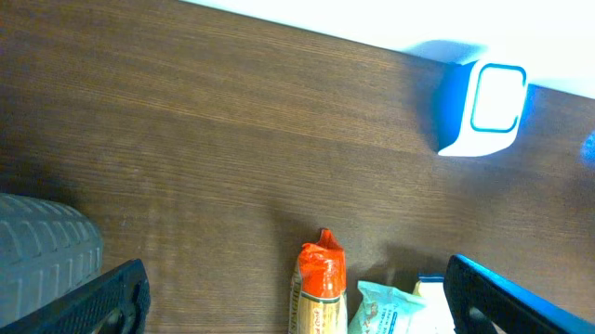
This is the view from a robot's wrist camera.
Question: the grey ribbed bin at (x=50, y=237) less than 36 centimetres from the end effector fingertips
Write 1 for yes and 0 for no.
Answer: 1

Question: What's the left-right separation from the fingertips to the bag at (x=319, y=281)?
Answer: 0.9 inches to the right.

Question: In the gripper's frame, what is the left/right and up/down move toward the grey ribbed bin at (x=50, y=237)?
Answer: 7.6 inches to the left and 3.1 inches down.

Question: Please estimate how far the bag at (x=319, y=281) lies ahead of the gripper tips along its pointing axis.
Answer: 6.8 inches.

